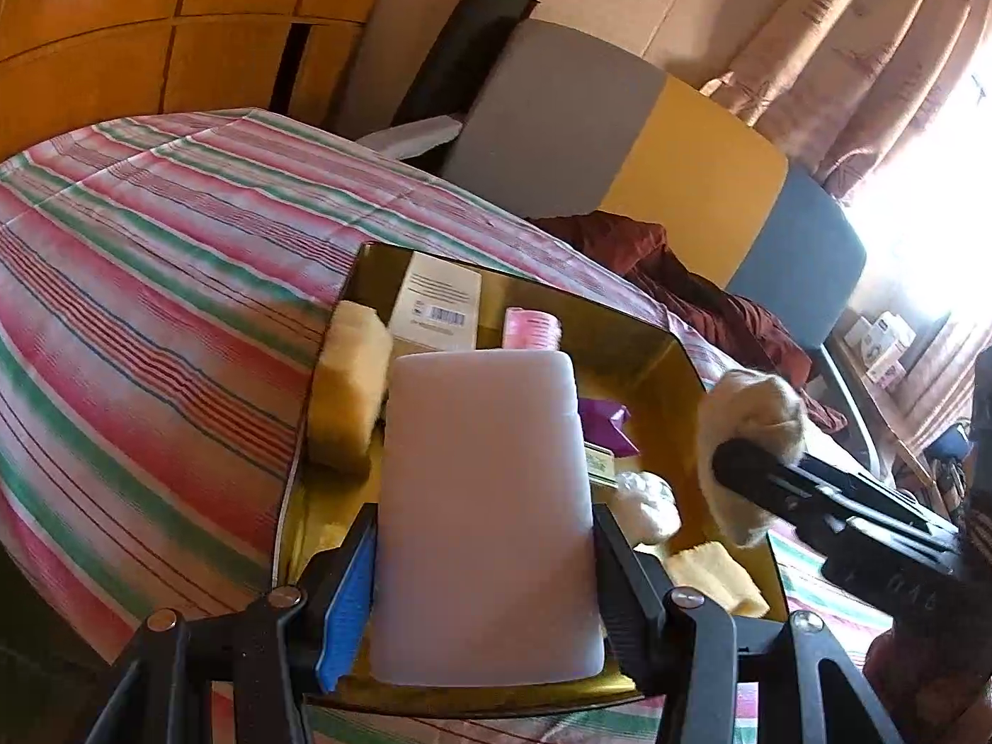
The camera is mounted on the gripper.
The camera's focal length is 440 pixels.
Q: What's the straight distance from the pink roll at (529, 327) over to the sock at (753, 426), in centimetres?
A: 15.0
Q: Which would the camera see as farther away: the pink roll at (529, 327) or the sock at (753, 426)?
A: pink roll
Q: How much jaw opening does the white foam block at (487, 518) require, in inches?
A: 2.1
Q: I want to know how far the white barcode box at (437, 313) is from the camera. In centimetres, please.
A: 25.1
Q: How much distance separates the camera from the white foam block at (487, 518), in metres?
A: 0.105
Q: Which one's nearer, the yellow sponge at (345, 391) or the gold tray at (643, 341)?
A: yellow sponge
